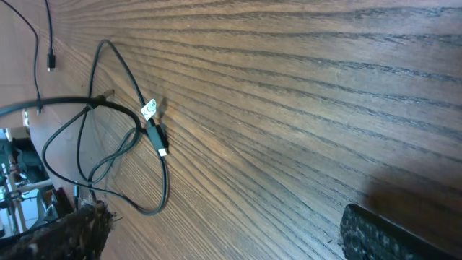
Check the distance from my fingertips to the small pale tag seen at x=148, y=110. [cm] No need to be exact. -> Roughly 14 centimetres.
